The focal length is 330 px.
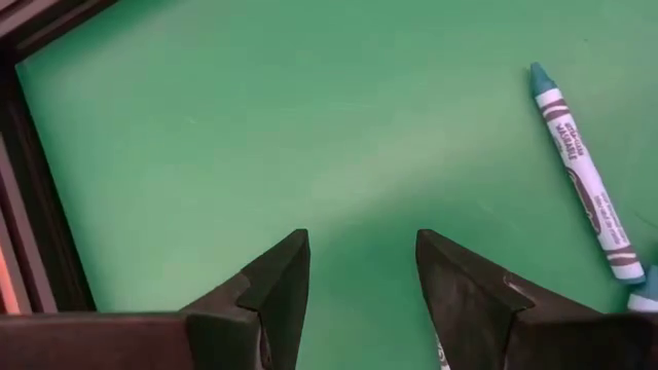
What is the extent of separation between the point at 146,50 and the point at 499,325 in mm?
223

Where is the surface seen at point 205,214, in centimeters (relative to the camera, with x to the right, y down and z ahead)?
(-7.0, 1.4, 18.2)

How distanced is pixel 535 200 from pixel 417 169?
5.3 centimetres

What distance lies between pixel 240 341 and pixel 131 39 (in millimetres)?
217

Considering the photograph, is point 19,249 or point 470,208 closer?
point 470,208

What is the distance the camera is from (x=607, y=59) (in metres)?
0.146

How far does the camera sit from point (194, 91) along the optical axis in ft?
0.616

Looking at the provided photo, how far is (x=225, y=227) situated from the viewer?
179mm

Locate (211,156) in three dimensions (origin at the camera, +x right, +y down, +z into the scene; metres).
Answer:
(-0.067, -0.017, 0.184)

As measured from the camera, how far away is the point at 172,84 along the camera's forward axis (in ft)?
0.627

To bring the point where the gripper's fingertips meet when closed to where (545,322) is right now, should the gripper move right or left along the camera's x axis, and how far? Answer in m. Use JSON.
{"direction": "right", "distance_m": 0.023}

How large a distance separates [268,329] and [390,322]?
11.0 centimetres

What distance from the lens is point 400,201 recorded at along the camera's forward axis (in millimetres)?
161

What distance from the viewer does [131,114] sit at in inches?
7.71

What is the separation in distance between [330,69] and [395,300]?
12.0cm

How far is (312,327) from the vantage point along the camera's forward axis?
0.166m

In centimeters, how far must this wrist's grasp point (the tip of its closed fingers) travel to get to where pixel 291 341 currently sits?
3.9

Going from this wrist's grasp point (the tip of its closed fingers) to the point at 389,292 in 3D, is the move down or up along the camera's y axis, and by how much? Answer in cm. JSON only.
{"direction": "down", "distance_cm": 3.1}

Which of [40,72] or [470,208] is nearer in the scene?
[470,208]

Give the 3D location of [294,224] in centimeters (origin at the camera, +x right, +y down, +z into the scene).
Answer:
(-1.9, 1.9, 17.2)

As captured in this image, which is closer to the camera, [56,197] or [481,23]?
[481,23]

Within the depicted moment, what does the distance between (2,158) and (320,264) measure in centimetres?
20.2

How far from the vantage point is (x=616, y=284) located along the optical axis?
0.458 ft

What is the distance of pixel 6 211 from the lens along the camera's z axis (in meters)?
0.195

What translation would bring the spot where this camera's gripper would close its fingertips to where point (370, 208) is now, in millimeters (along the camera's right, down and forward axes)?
(9, -9, 54)
